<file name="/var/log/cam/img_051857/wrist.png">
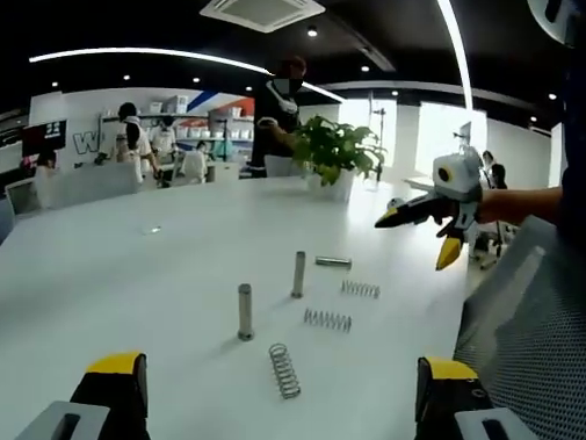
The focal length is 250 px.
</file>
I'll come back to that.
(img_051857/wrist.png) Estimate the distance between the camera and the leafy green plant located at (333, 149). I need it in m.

0.87 meters.

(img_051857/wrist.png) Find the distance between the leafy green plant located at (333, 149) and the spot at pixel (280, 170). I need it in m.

0.79 meters.

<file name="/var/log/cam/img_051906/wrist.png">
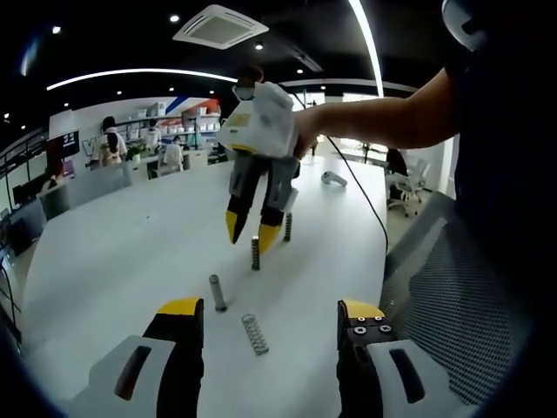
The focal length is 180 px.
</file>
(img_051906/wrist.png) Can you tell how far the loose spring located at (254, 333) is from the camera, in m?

0.19 meters.

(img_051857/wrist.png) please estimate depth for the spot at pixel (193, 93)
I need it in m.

4.59 meters.

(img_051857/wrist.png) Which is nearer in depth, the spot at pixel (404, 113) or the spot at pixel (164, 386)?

The spot at pixel (164, 386).

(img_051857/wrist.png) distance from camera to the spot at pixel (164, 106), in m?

4.35 meters.

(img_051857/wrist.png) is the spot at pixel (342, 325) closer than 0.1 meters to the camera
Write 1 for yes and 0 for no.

0

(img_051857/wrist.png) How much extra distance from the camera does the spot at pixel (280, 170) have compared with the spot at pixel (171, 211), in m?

0.94 meters.

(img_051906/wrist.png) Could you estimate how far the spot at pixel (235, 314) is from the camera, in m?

0.21 meters.

